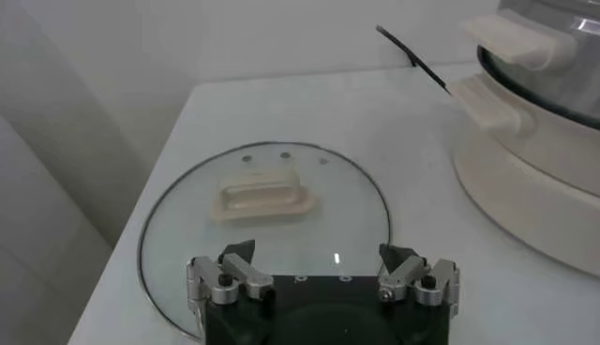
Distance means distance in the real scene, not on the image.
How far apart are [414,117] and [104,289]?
478mm

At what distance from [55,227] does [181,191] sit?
0.388 meters

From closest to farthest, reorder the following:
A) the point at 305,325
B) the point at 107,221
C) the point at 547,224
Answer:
1. the point at 305,325
2. the point at 547,224
3. the point at 107,221

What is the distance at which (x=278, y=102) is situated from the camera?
55.9 centimetres

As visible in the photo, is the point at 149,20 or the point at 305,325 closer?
the point at 305,325

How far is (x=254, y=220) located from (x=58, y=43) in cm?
53.4

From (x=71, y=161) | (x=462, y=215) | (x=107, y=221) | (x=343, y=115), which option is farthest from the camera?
(x=107, y=221)

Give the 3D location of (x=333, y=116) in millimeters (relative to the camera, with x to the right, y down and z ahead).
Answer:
(53, -95, 517)

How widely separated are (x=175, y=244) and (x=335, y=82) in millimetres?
424

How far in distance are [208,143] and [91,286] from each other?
482mm

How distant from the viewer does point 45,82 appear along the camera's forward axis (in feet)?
1.989

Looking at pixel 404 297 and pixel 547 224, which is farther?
pixel 547 224

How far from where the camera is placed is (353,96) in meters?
0.563

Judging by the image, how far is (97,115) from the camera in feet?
2.170

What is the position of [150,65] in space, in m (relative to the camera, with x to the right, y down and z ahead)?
(-0.296, -0.213, 0.601)

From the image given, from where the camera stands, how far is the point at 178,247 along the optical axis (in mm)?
336

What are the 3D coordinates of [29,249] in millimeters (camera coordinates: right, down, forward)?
(-476, 133, 535)

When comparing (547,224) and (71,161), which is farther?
(71,161)

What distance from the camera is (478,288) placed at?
0.949ft

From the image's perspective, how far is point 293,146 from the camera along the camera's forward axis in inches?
17.82

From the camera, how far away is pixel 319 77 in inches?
24.53

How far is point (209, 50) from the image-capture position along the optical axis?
591 millimetres

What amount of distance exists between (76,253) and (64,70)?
14.67 inches
